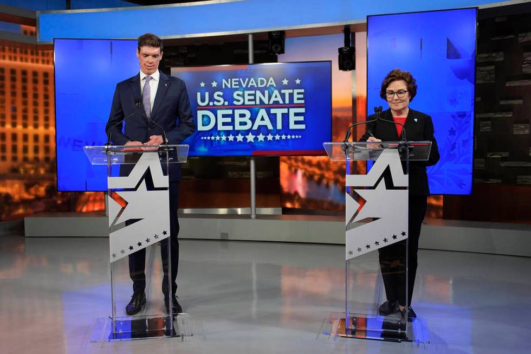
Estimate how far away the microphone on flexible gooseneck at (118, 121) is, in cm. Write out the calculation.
Edges: (114, 96), (140, 145)
Actual span across the line of sight: about 28.6 cm
Span in the image = sqrt((140 - 114)^2 + (145 - 96)^2) = 55 px
Focal length: about 540 px
Depth = focal length * actual span / span in the image = 540 * 28.6 / 55 = 280.8 cm
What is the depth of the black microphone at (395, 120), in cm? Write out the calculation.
Edges: (375, 108), (403, 135)
Actual span across the line of sight: about 19.7 cm
Span in the image = sqrt((403 - 375)^2 + (135 - 108)^2) = 39 px
Depth = focal length * actual span / span in the image = 540 * 19.7 / 39 = 272.8 cm
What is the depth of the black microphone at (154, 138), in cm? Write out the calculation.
Edges: (155, 121), (155, 150)
Actual span across the line of sight: about 15.1 cm
Span in the image = 150 - 121 = 29 px
Depth = focal length * actual span / span in the image = 540 * 15.1 / 29 = 281.2 cm
